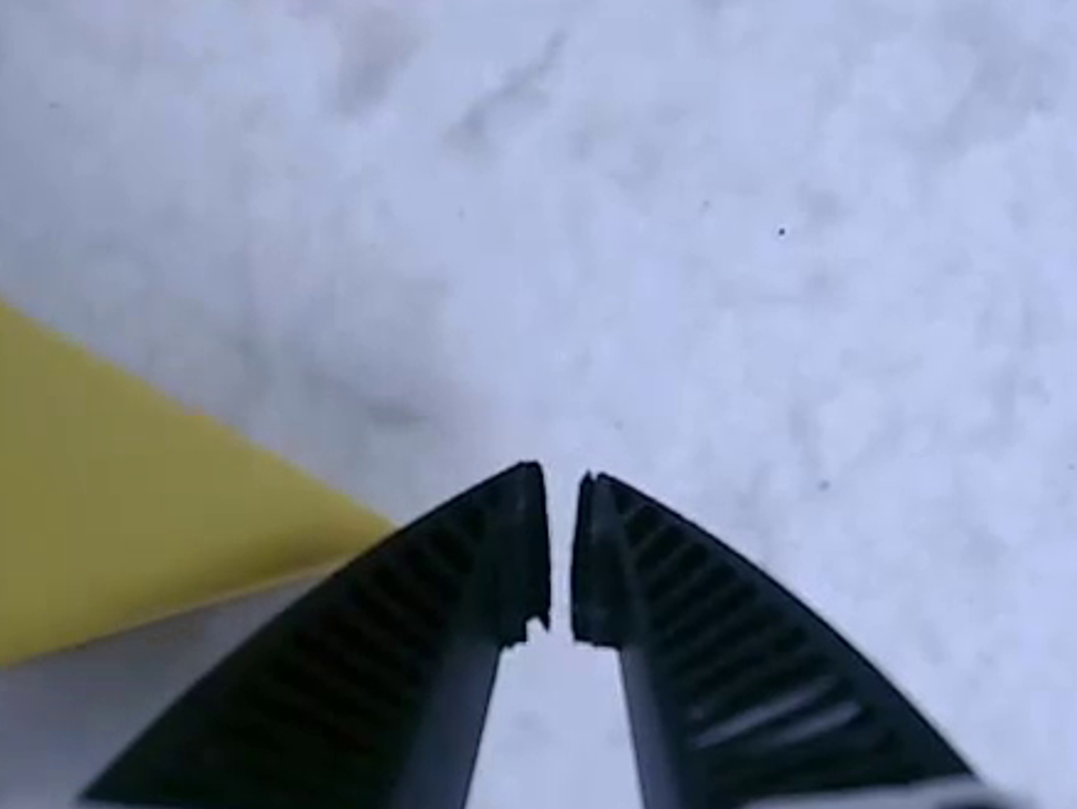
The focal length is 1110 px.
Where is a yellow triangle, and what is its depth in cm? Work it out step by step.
Position in the image: (8, 475)
Opposite edges: (9, 307), (104, 635)
Size in pixels = √((104 − 9)² + (635 − 307)²) = 341 px
Actual size ≈ 4.1 cm
Depth = focal length × actual size ÷ size in pixels = 1110 × 4.1 ÷ 341 = 13.3 cm
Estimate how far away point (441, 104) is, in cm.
16.4
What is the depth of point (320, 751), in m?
0.089
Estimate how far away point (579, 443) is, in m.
0.158
